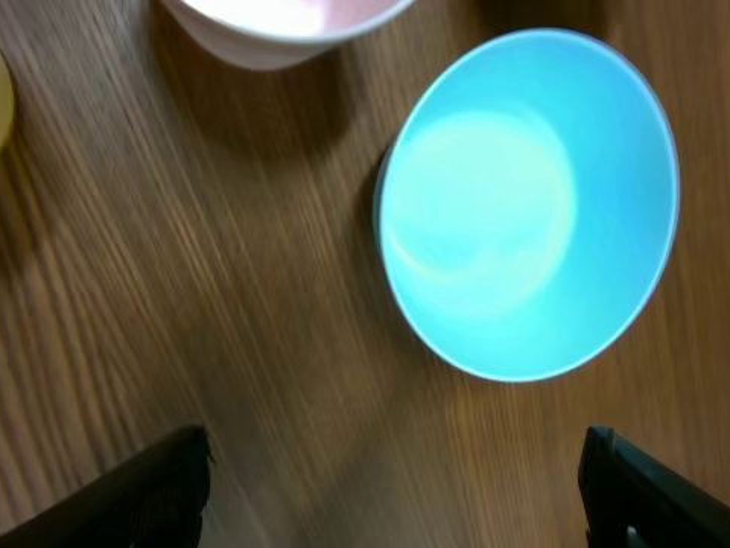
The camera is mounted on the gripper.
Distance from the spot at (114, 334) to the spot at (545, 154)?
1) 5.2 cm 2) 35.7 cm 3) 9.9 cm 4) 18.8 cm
4
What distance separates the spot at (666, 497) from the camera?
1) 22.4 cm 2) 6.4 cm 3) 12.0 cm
2
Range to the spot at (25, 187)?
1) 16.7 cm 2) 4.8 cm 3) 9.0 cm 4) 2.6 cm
1
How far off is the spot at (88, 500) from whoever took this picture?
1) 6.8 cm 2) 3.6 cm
1
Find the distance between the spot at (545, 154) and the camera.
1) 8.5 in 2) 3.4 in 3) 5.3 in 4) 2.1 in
1
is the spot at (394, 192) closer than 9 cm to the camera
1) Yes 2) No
2
